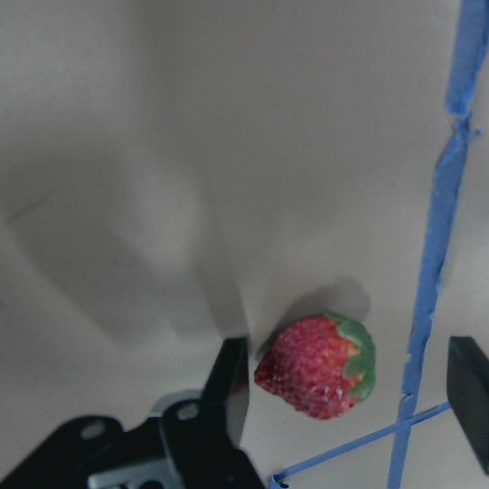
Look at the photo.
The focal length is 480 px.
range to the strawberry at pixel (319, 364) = 13.6 cm
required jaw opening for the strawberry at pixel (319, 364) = 3.2 cm
